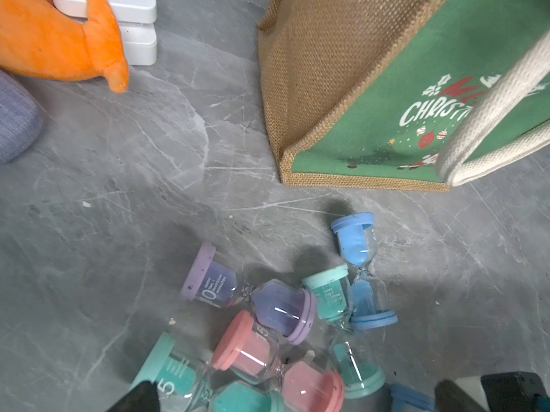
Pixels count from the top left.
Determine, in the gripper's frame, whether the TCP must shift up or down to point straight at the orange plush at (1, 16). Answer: Up
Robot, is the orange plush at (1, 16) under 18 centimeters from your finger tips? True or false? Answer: False
